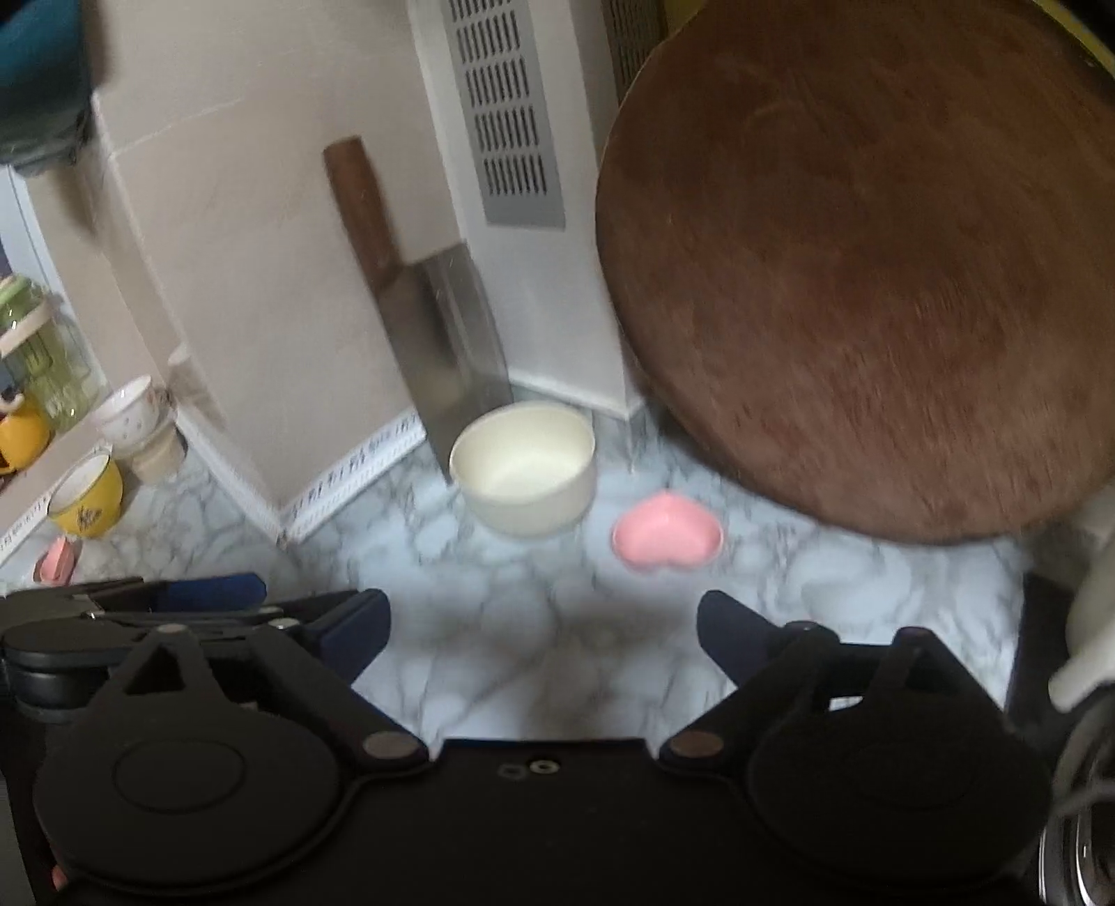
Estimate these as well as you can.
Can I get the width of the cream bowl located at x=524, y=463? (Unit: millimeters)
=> 112 millimeters
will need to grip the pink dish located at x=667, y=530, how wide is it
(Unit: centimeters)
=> 7.8 centimeters
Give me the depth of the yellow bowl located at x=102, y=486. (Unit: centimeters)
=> 48.3 centimeters
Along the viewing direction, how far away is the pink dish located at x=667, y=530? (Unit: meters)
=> 0.364 meters
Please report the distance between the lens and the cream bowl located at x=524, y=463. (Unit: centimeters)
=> 45.0 centimeters
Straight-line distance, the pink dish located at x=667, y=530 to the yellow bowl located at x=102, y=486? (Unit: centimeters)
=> 66.5 centimeters
